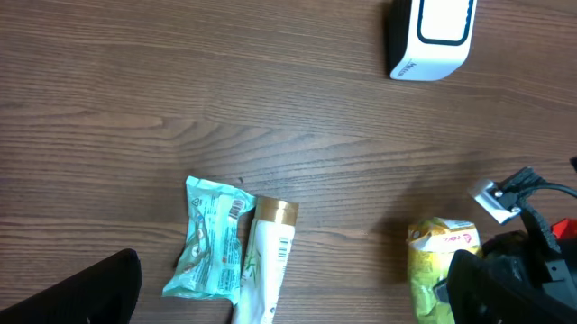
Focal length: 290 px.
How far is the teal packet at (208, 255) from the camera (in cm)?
30.8
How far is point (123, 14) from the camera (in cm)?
34.7
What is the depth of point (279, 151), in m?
0.367
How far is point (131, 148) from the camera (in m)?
0.333
